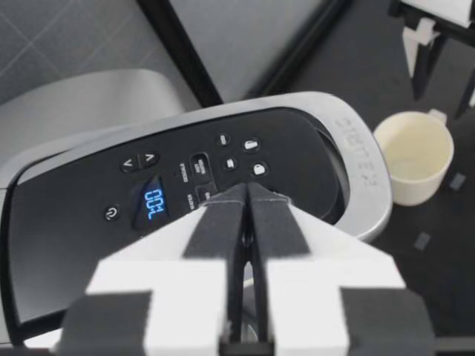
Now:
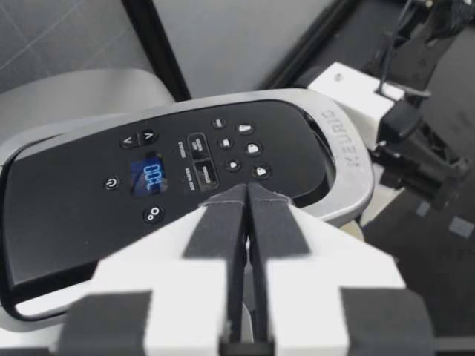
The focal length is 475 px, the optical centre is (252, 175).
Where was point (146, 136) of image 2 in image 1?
[147, 157]
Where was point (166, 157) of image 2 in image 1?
[168, 182]
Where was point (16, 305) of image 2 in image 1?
[25, 341]
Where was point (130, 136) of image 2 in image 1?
[130, 158]
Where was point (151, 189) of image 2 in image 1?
[153, 219]
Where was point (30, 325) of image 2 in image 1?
out of view
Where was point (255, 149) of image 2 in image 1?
[262, 170]
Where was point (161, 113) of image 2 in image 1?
[163, 128]
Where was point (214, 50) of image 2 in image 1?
[231, 20]
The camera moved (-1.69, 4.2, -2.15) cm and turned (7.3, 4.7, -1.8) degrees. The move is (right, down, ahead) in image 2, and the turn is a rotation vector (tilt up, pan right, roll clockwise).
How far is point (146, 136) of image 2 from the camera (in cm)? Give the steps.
Same point in image 1: (147, 157)
Lens distortion: small
Without the rotation = (147, 157) rotated by (-7.3, -4.7, 1.8) degrees = (105, 214)
Shift in y = 214 − 136 = 78 px
Pixels from centre = 214 − 175 = 39 px
Depth = (focal length × move down − pixels from centre × move ahead) / shift = (475 × 4.2 − 39 × (-2.15)) / 78 = (1995 − (-83.85)) / 78 = 2078.85 / 78 = 26.7 cm
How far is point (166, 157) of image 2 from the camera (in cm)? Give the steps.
Same point in image 1: (168, 182)
Lens distortion: small
Without the rotation = (168, 182) rotated by (-7.3, -4.7, 1.8) degrees = (125, 240)
Shift in y = 240 − 157 = 83 px
Pixels from centre = 240 − 175 = 65 px
Depth = (focal length × move down − pixels from centre × move ahead) / shift = (475 × 4.2 − 65 × (-2.15)) / 83 = (1995 − (-139.75)) / 83 = 2134.75 / 83 = 25.7 cm
